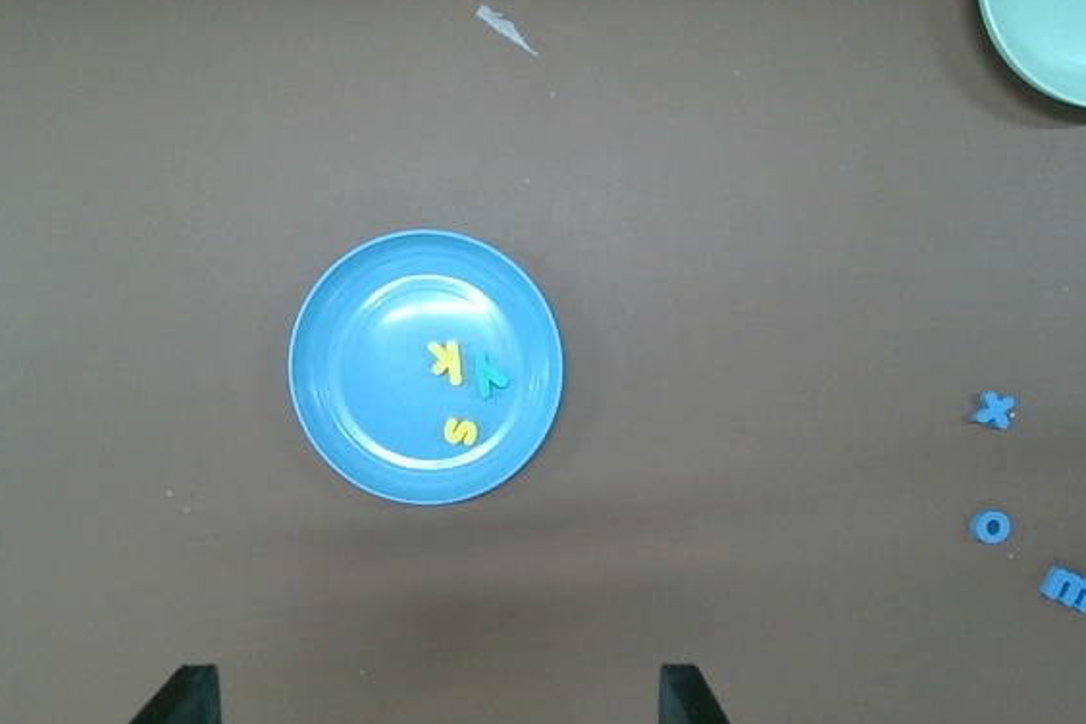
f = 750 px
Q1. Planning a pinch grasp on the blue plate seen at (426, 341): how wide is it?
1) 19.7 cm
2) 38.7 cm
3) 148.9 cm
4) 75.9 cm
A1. 1

